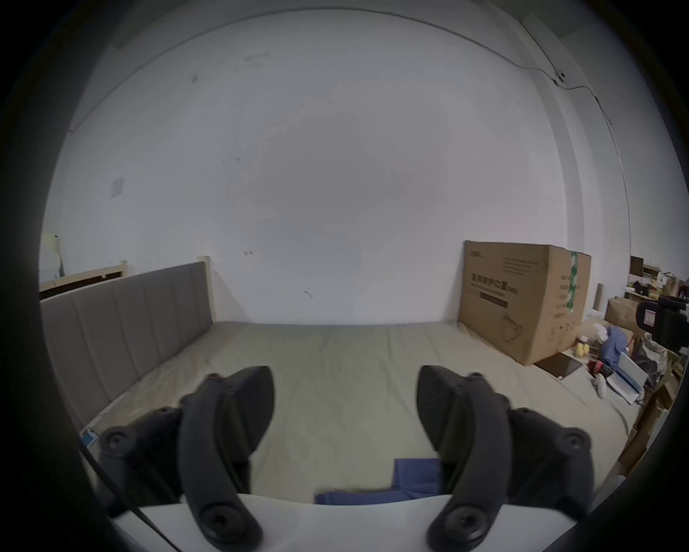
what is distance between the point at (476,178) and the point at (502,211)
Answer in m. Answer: 0.295
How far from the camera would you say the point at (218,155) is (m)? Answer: 0.896
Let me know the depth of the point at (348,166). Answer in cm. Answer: 96.8
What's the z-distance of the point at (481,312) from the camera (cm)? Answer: 90.9
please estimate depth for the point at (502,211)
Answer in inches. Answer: 41.6
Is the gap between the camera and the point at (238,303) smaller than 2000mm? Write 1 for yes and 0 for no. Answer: 1
